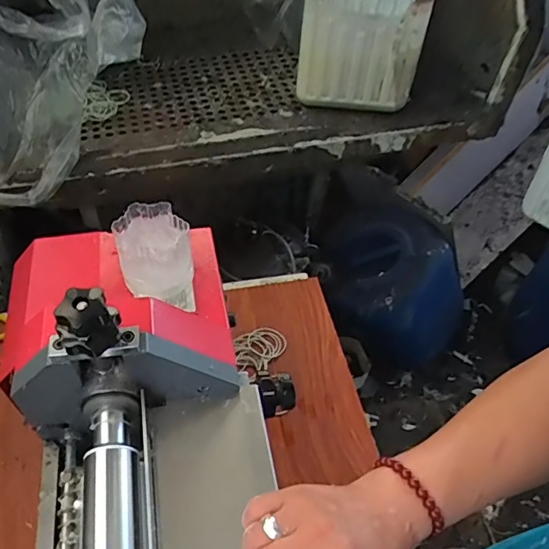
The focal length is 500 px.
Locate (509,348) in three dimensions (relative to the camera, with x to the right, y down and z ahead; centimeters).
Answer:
(69.6, 23.1, 159.2)

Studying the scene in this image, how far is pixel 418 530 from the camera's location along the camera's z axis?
349 millimetres

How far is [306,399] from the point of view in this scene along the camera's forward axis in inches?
26.14

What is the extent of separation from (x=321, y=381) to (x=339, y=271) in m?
0.663

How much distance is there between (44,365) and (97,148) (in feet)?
1.929

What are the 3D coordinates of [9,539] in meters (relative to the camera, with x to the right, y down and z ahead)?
(-0.303, 0.304, 0.520)

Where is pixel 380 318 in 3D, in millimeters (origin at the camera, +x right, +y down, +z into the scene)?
(252, 111, 1254)

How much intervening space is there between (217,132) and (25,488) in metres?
0.640

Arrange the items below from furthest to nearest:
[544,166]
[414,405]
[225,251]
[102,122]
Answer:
[414,405], [225,251], [544,166], [102,122]

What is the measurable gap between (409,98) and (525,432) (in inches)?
27.01

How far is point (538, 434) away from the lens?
0.390 metres

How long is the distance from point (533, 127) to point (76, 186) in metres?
1.651

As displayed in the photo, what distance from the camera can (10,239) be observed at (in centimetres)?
151.2

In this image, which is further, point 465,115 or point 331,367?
point 465,115

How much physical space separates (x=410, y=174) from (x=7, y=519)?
60.29 inches

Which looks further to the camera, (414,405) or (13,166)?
(414,405)

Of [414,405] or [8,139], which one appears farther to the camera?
[414,405]

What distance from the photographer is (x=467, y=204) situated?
1729mm

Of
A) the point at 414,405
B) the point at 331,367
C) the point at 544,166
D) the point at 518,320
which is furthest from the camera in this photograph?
the point at 518,320

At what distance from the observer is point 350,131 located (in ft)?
3.005

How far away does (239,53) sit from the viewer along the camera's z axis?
1.100 m

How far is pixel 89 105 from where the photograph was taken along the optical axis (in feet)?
3.064

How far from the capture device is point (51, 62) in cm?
79.6
